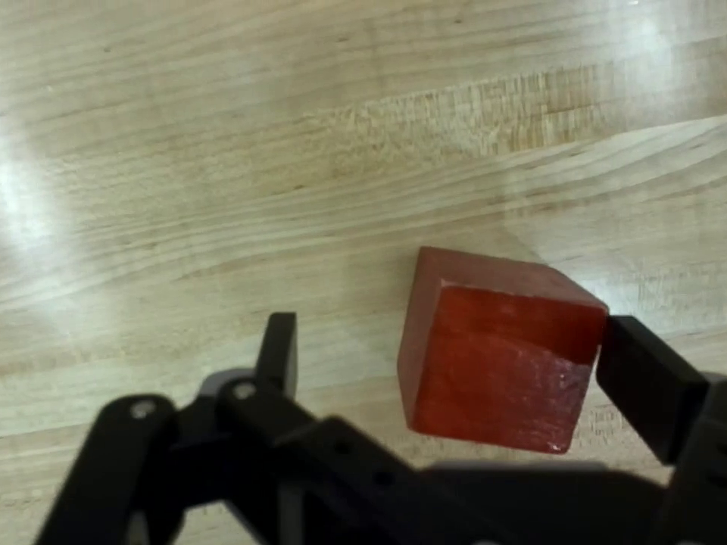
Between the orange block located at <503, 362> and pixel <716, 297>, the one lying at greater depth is pixel <716, 297>.
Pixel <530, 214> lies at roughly 8.1 inches from the camera.
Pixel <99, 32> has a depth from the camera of 7.6 inches.
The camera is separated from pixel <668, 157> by 7.9 inches.
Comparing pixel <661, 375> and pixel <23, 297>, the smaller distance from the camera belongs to pixel <661, 375>.
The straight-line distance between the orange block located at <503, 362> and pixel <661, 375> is 1.7 inches.
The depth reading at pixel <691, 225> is 8.2 inches.
